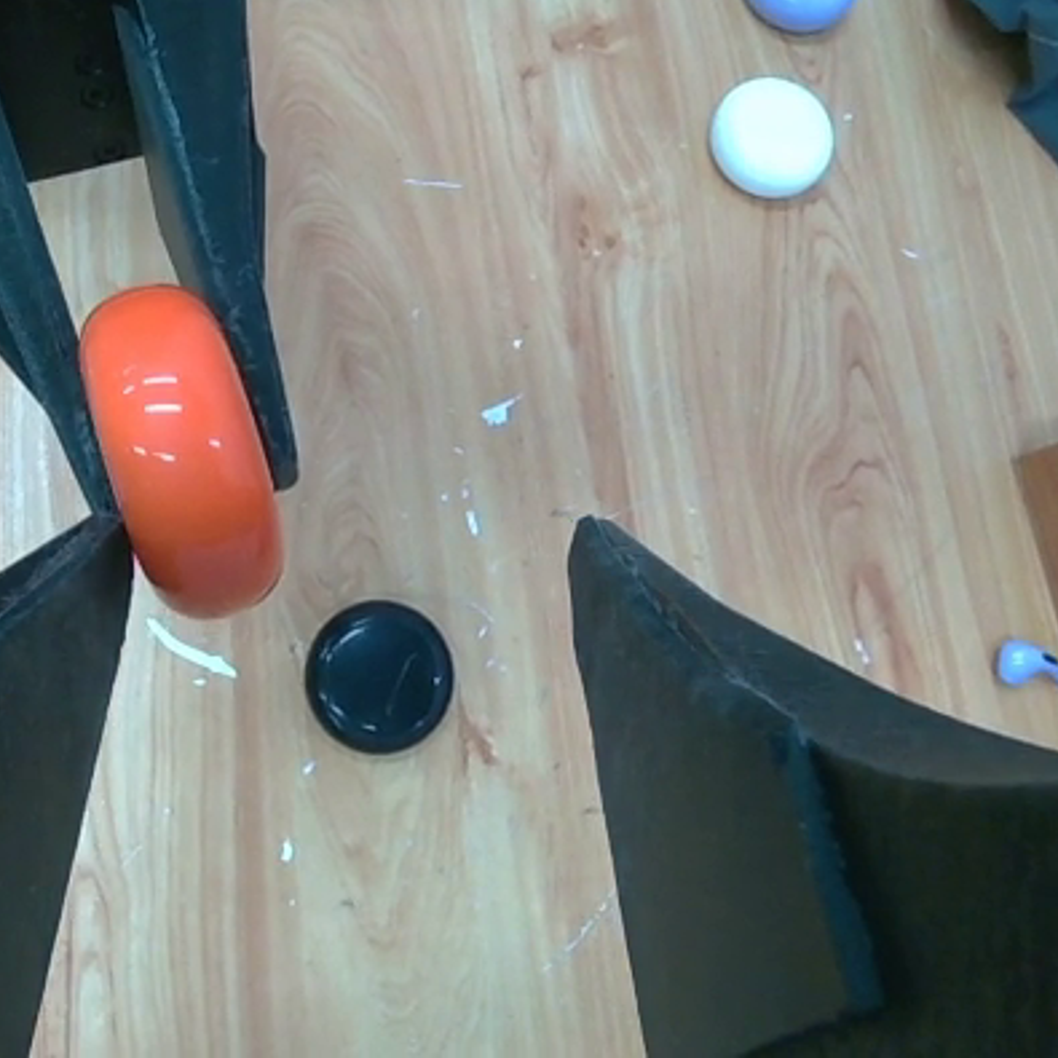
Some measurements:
How long is the case in reality? No need to be exact. Tell me briefly. Measured along its longest side, the case is about 5 centimetres.
Give me the width of the case, please. No need to be exact. Tell me briefly. Edge to edge, the case spans 2 centimetres.
Teleop here, how wide is the black puck so I can set the jaws? No need to be exact. Tell me briefly. From the image, the width of the black puck is estimated at 5 centimetres.
Depth reading at the purple earbud? No need to be exact. Tell me briefly. Measured from the camera, the purple earbud is 38 centimetres away.
